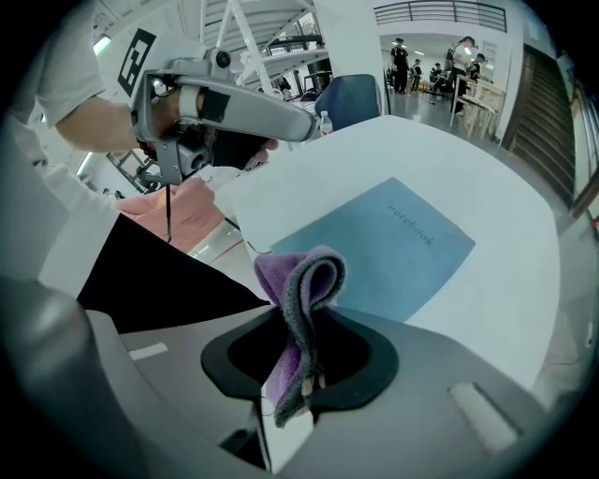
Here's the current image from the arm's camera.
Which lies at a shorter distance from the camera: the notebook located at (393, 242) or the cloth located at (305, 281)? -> The cloth
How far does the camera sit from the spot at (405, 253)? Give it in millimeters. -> 133 mm
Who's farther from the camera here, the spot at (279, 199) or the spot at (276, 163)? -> The spot at (276, 163)
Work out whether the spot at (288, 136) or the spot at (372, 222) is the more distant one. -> The spot at (372, 222)
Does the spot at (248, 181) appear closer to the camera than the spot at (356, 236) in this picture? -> No
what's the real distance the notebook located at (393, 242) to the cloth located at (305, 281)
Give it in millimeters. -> 120 mm
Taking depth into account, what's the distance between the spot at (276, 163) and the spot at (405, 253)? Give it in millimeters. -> 323 mm
